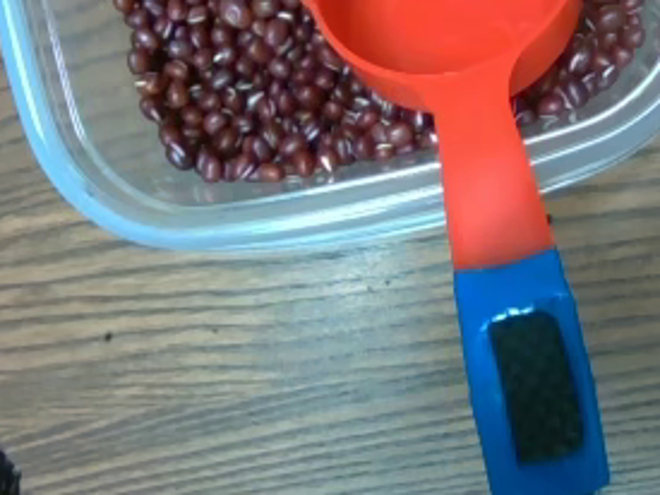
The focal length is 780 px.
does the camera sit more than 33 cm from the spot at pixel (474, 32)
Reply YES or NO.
NO.
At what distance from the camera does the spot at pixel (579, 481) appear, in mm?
133 mm.
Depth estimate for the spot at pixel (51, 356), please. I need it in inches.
10.9 in.
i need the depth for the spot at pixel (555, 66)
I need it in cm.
18.9 cm.
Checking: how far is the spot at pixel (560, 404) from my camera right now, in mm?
137 mm.
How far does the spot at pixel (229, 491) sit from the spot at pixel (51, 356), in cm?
7.6 cm.
